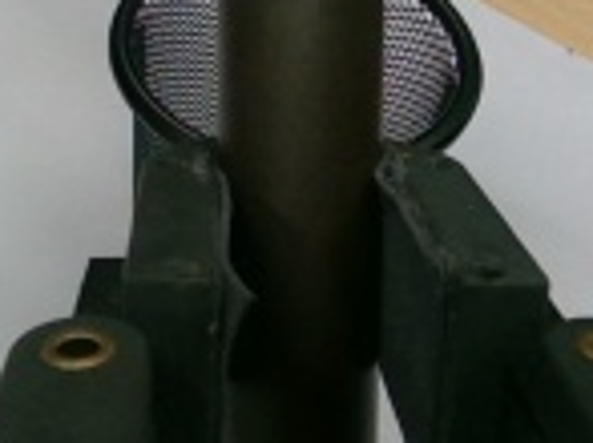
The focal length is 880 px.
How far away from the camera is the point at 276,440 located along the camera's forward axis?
0.279ft

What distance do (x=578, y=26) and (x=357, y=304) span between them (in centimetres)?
37.9

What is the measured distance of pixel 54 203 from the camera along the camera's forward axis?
0.956 feet

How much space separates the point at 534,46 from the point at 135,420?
347 millimetres

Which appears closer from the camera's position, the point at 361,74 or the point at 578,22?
the point at 361,74

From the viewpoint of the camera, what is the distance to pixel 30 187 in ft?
0.967

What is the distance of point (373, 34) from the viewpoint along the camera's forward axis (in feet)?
0.254

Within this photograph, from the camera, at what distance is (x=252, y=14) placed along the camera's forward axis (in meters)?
0.075

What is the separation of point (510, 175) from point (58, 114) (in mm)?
167

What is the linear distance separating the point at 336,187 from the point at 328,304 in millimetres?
11

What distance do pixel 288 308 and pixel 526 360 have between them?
2.1 cm

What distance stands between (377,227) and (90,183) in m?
0.232

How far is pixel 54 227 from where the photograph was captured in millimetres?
285

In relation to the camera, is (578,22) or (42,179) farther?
(578,22)

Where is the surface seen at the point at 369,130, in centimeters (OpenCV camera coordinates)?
(0.6, -0.8, 7.9)

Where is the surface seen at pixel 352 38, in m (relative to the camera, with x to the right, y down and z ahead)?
(0.005, -0.016, 0.076)

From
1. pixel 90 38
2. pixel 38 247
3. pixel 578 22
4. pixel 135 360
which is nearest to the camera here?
pixel 135 360

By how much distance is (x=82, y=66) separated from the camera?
334mm

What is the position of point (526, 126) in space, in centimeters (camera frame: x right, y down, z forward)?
(8.8, -3.7, 34.5)

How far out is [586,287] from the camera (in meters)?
0.301

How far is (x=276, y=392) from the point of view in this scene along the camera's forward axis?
8.4 centimetres

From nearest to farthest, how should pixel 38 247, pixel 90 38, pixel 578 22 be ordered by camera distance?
pixel 38 247, pixel 90 38, pixel 578 22
